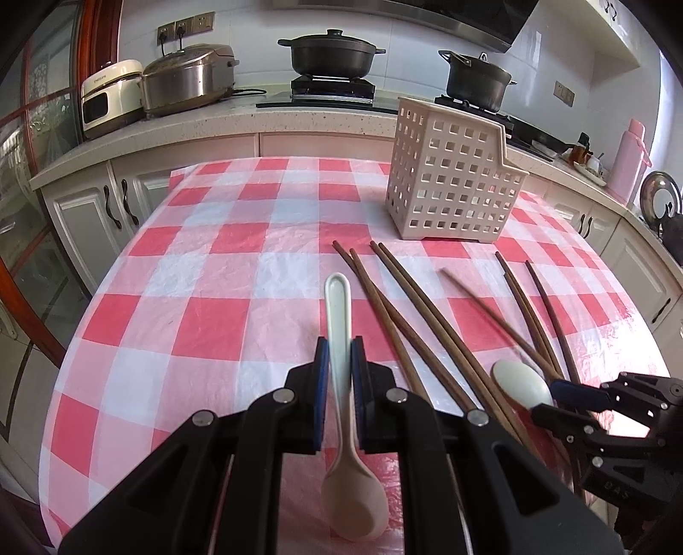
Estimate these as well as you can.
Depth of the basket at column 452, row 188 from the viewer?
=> about 23.9 cm
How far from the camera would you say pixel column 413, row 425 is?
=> about 6.3 cm
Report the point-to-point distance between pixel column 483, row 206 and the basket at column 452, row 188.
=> about 5.0 cm
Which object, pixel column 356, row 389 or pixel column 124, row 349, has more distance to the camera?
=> pixel column 124, row 349
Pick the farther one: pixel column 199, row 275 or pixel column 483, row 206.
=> pixel column 483, row 206
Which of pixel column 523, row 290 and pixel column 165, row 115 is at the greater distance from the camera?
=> pixel column 165, row 115
